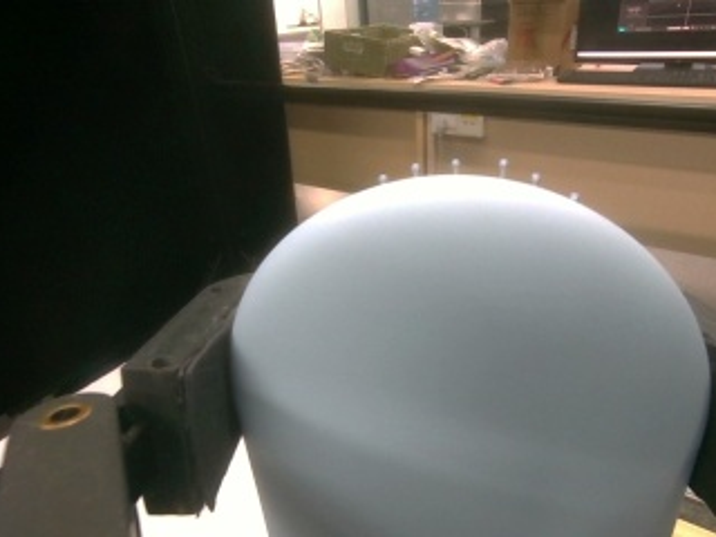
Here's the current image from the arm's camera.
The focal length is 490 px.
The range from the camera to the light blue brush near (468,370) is 0.07 m.
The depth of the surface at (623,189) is 1.34 m.
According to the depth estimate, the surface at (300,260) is 0.08 m from the camera.
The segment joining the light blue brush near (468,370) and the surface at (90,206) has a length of 1.28 m.
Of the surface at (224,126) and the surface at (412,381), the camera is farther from the surface at (224,126).
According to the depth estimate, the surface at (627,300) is 0.07 m from the camera.
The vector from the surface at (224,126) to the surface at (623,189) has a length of 1.12 m.
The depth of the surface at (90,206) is 1.16 m.
